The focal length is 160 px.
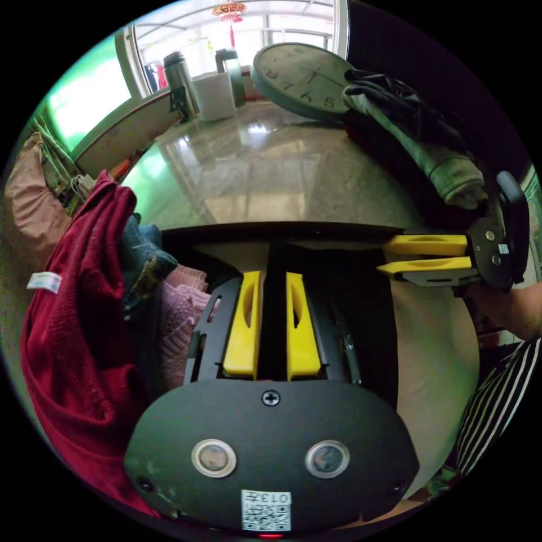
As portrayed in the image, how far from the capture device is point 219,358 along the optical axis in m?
0.065

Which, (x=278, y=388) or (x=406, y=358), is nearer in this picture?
(x=278, y=388)

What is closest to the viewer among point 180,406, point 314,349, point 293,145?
point 180,406

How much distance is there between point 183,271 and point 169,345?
106 mm

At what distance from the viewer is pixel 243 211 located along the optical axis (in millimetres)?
209

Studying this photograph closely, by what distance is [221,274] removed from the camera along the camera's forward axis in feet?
0.702

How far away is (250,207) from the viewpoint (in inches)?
8.28

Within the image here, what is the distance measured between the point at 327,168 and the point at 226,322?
0.967 ft

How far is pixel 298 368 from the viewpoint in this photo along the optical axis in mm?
63

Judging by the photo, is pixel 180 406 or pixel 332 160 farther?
pixel 332 160

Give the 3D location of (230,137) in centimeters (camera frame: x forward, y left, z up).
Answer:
(27.9, 10.2, 32.3)

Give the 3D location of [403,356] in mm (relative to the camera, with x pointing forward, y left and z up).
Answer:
(194, -218, -135)

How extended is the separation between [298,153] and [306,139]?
71 millimetres

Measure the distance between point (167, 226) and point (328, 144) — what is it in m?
0.356

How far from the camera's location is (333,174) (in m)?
0.233

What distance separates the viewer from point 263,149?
0.256m

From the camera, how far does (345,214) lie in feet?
0.673

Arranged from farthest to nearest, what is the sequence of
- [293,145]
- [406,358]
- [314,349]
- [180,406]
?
[293,145] → [406,358] → [314,349] → [180,406]

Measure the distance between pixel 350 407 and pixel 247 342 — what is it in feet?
0.173

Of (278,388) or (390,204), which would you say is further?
(390,204)

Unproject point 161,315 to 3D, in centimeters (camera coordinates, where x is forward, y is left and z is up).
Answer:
(17.0, 14.4, -5.0)

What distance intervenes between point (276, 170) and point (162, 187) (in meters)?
0.222

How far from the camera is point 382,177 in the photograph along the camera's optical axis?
23.5cm
